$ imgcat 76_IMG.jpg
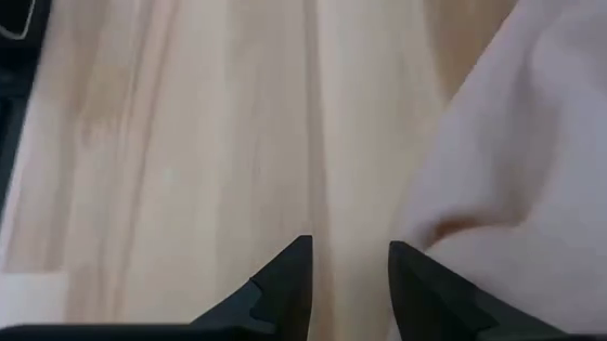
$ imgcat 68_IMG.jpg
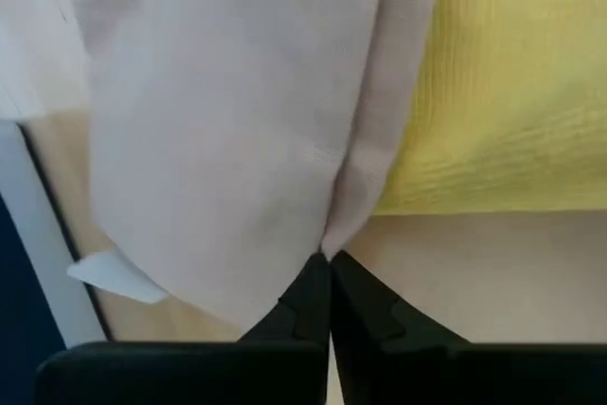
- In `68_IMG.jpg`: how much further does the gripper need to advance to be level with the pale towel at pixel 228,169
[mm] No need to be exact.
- About 37 mm
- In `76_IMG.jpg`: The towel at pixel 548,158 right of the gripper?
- Yep
